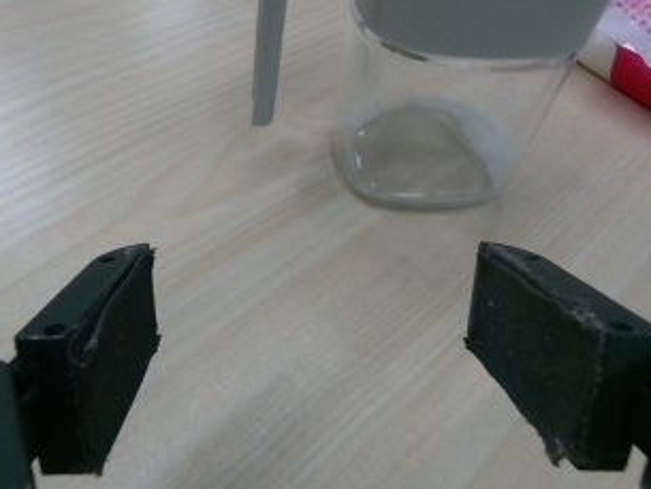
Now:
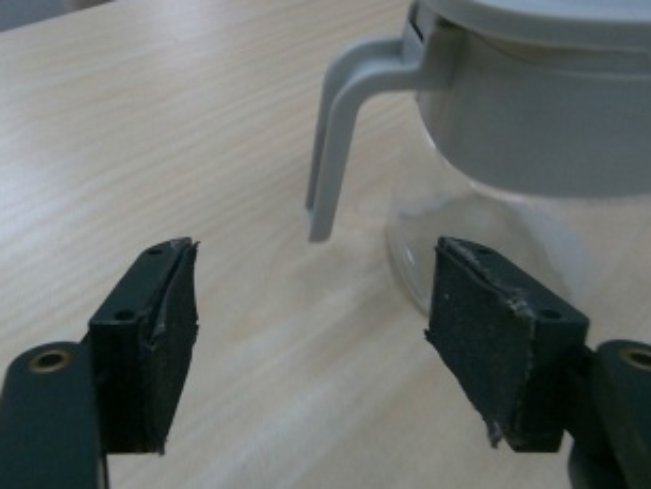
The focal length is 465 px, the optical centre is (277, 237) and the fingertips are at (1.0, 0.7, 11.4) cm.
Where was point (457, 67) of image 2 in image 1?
out of view
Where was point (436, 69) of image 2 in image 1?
out of view
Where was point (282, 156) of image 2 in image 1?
[241, 68]
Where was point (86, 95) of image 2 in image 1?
[51, 11]
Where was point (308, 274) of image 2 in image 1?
[256, 164]
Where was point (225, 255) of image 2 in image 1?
[176, 148]
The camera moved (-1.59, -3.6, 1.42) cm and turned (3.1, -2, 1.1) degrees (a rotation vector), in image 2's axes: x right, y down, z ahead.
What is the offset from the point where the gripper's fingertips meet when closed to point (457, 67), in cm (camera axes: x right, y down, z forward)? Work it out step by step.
Match in image 1: out of view, so can't triangulate
Depth ≈ 12.2 cm
Right of the camera = (x − centre x) × depth ÷ focal length = (457 − 277) × 12.2 ÷ 465 = 4.7 cm
Down from the camera = (y − centre y) × depth ÷ focal length = (67 − 237) × 12.2 ÷ 465 = -4.5 cm
From the fingertips = (right, down, depth) − fingertips = (4.7, -4.5, 12.2) − (1.0, 0.7, 11.4) = (3.7, -5.2, 0.8) cm
If I closed now, would that point be between the fingertips? no
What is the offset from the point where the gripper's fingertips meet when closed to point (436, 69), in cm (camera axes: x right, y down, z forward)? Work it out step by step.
Match in image 1: out of view, so can't triangulate
Depth ≈ 12.5 cm
Right of the camera = (x − centre x) × depth ÷ focal length = (436 − 277) × 12.5 ÷ 465 = 4.3 cm
Down from the camera = (y − centre y) × depth ÷ focal length = (69 − 237) × 12.5 ÷ 465 = -4.5 cm
From the fingertips = (right, down, depth) − fingertips = (4.3, -4.5, 12.5) − (1.0, 0.7, 11.4) = (3.3, -5.2, 1.1) cm
If I closed now, would that point be between the fingertips? no
